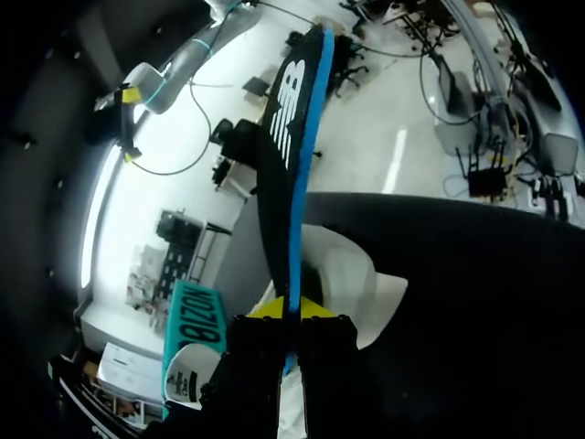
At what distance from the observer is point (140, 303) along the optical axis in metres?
2.294

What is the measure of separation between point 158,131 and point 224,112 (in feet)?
3.506

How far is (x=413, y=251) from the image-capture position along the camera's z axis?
0.504 feet

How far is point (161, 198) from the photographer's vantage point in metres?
2.292

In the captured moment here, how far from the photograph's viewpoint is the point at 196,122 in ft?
7.596

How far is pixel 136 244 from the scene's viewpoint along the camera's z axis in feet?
7.209

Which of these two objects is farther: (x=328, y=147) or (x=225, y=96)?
(x=225, y=96)

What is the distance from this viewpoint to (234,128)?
1.559 meters

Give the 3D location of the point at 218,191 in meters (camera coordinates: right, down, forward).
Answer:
(-1.122, -0.492, 2.653)

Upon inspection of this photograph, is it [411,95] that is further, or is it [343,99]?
[343,99]

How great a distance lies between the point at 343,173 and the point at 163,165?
7.987ft

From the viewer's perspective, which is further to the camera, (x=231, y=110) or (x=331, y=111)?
(x=231, y=110)

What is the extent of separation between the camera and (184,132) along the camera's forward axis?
2.263 m

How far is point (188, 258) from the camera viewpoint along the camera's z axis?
2.300 m

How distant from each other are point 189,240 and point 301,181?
259.6 centimetres

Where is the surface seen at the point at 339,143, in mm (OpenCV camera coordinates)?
(457, -831, 1798)

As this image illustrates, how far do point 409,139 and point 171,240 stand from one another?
2.742 metres
